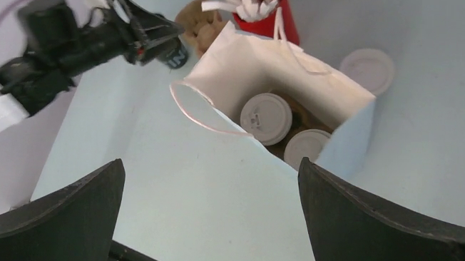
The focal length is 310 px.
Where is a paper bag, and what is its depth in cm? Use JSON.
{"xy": [249, 64], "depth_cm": 50.0}
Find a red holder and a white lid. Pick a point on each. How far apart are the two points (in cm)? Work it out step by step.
Red holder: pixel (260, 27), depth ~ 57.1 cm
White lid: pixel (267, 116), depth ~ 52.6 cm
Gap in the image plane ~ 16.8 cm
Depth gap = 57.1 - 52.6 = 4.5 cm
Distance = sqrt(gap in the image plane**2 + depth gap**2) = sqrt(16.8**2 + 4.5**2) = 17.4 cm
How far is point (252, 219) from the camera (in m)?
0.596
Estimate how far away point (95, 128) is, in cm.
84.2
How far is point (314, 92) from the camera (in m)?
0.455
